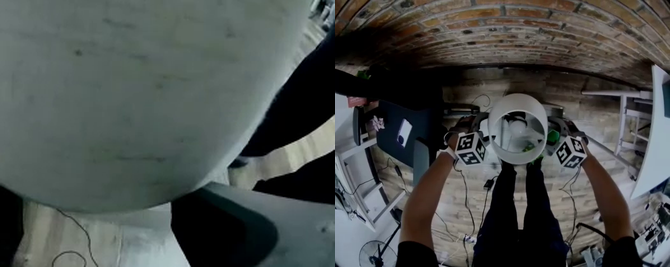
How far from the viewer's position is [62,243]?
19.81 inches

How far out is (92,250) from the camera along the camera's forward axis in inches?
20.67

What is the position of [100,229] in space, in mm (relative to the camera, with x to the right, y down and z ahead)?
(-184, 299, 558)

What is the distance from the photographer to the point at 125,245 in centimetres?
56.2

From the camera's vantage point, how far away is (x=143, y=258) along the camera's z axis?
562 millimetres

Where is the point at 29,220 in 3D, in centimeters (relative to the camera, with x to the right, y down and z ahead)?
(-39.0, 29.5, 49.2)

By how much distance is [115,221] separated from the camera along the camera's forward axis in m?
0.584

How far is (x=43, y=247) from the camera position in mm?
478

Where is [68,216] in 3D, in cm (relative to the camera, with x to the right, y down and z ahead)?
(-28.3, 27.2, 54.2)

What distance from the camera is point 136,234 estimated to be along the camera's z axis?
23.21 inches

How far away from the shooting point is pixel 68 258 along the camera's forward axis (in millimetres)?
490

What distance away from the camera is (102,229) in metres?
0.561
